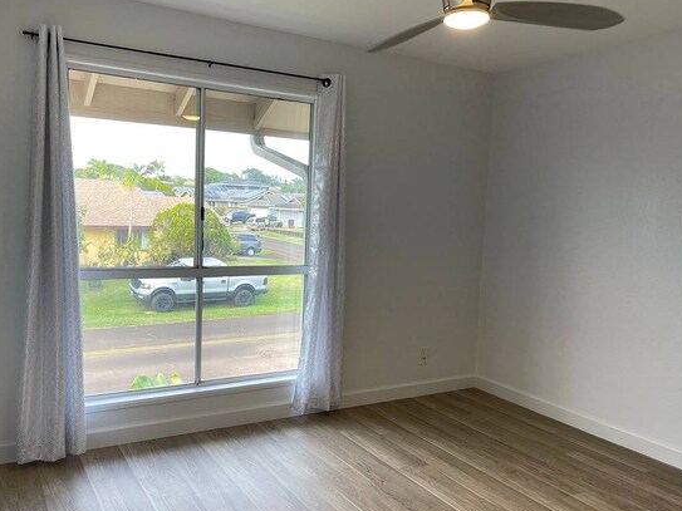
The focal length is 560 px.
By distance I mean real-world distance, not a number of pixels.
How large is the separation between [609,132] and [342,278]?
1.94 m

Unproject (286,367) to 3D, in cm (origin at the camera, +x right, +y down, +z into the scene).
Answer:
(-37, 77, 383)

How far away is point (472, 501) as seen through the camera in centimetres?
273

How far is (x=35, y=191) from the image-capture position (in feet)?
9.10

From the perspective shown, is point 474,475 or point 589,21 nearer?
point 589,21

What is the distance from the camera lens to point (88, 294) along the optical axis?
3.13 meters

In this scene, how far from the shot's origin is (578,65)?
3.76 metres

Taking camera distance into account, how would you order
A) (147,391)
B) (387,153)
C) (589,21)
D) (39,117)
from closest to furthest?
1. (589,21)
2. (39,117)
3. (147,391)
4. (387,153)

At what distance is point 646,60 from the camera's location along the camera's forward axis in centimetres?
337

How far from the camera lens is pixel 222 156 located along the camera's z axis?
3.45 metres

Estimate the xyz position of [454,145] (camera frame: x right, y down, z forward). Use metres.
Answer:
(0.85, -0.84, 4.26)

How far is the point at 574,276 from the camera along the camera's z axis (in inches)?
149

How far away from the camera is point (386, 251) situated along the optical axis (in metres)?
4.02

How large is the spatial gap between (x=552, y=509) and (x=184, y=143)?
9.16ft

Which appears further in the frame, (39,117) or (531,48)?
(531,48)

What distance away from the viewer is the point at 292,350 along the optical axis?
3.84m

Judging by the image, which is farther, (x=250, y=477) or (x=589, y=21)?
(x=250, y=477)

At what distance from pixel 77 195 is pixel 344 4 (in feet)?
5.82

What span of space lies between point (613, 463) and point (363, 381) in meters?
1.65

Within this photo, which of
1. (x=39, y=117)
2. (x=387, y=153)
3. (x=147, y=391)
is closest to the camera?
(x=39, y=117)

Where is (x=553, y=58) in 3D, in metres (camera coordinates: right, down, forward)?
(1.46, -1.35, 3.88)

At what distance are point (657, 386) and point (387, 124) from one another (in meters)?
2.38

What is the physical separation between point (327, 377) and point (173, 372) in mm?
987
